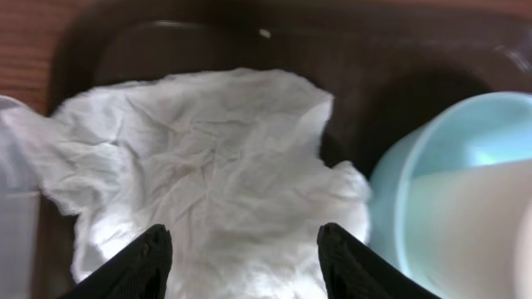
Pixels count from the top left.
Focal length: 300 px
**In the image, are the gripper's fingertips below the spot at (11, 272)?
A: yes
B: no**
B: no

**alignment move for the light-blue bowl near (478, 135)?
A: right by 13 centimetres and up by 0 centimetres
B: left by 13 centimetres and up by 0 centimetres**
A: right by 13 centimetres and up by 0 centimetres

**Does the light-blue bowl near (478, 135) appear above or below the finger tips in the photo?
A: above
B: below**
A: above

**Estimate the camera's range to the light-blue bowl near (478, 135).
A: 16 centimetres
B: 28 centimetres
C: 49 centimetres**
A: 16 centimetres

